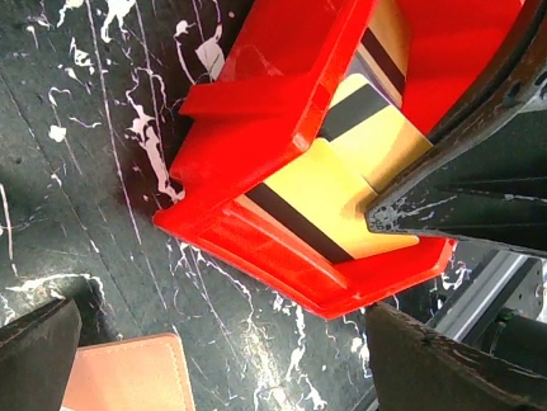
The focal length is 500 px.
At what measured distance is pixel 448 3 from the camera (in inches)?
10.39

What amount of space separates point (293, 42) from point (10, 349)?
149 mm

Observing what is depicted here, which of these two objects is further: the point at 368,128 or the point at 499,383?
the point at 368,128

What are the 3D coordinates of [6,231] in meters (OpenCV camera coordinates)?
(-0.099, 0.009, 0.174)

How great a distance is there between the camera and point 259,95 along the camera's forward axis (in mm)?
185

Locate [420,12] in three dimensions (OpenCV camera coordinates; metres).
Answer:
(0.076, -0.101, 0.276)

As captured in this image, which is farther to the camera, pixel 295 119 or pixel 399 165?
pixel 399 165

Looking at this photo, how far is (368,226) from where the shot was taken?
218mm

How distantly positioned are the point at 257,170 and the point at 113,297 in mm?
91

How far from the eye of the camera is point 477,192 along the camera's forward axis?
0.189 m

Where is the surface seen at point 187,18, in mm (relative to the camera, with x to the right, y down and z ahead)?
(-37, -80, 216)

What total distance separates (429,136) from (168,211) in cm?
10.5

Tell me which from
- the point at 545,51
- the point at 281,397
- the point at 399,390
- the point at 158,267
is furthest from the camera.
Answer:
the point at 281,397

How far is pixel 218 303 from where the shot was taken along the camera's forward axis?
0.815 ft

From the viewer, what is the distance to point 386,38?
270mm

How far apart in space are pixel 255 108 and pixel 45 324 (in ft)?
0.345

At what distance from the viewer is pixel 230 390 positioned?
26.2 centimetres

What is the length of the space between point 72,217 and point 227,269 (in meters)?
0.086

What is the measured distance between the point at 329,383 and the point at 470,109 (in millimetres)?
207

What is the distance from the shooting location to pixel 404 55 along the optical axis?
0.938ft

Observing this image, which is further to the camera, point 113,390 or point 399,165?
point 399,165

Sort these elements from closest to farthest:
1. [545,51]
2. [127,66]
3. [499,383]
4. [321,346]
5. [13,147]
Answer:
[499,383], [545,51], [13,147], [127,66], [321,346]

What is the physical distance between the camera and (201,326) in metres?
0.242
